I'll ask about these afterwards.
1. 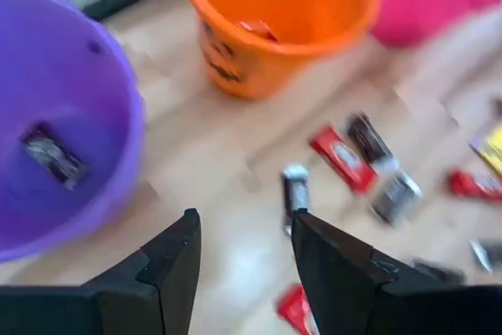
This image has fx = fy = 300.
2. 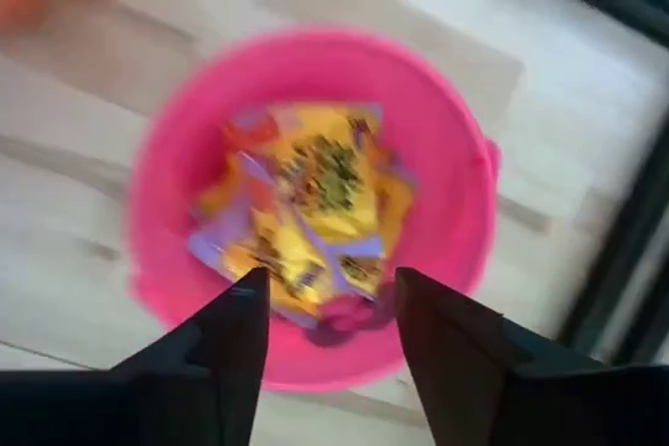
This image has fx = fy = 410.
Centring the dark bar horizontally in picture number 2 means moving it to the left.
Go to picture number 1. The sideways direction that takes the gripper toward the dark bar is left.
